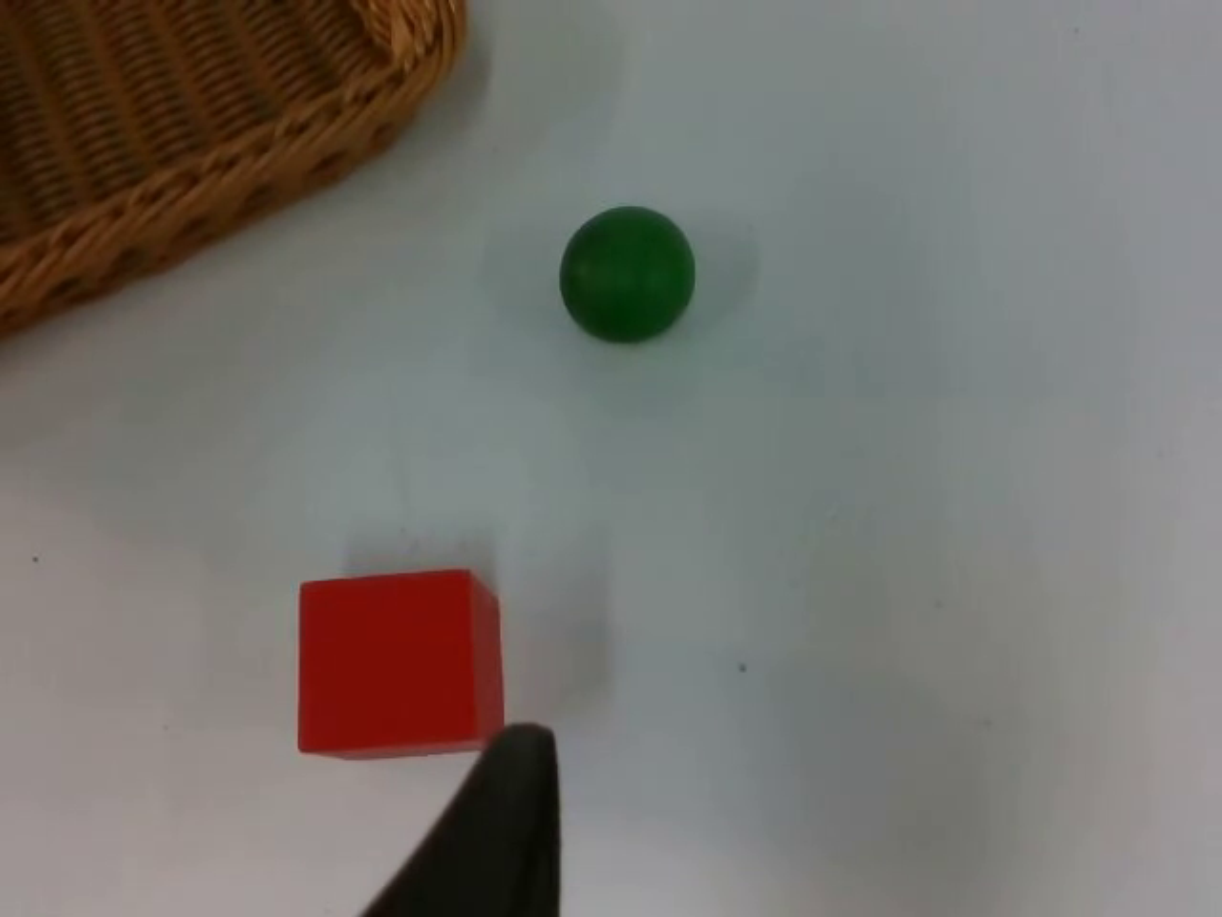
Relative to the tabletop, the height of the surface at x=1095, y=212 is 0.0 centimeters.
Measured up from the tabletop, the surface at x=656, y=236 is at 3.8 centimeters.
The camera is 36.2 centimeters above the tabletop.
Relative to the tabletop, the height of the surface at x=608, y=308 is 3.1 centimeters.
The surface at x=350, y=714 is 5.0 centimeters above the tabletop.
